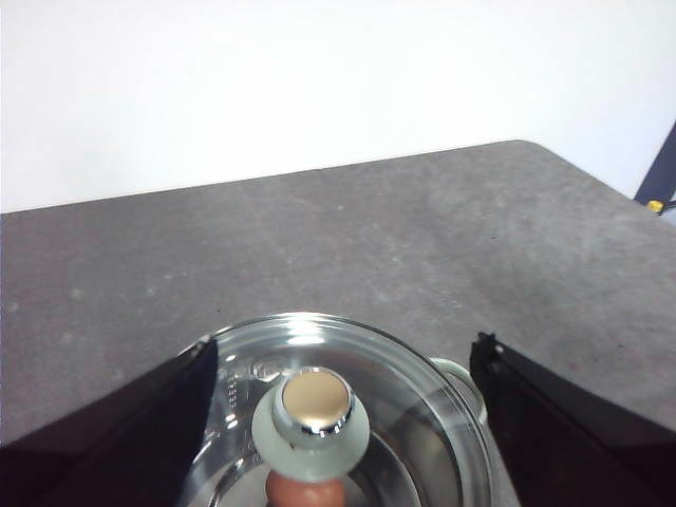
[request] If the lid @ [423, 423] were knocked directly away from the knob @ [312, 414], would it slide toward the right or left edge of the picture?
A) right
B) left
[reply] A)
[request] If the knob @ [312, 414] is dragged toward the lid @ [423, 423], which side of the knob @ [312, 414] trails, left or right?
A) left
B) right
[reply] A)
